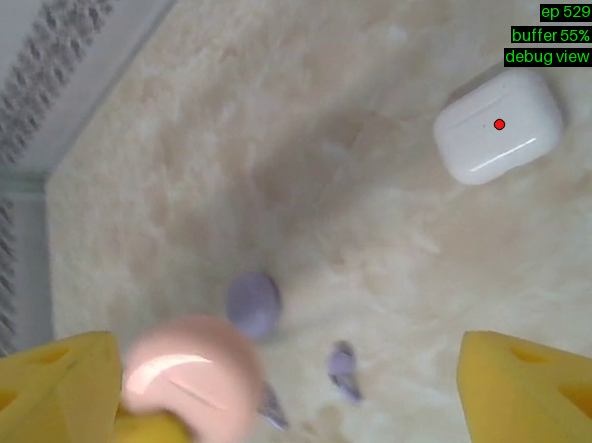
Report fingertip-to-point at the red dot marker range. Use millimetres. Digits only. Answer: 181
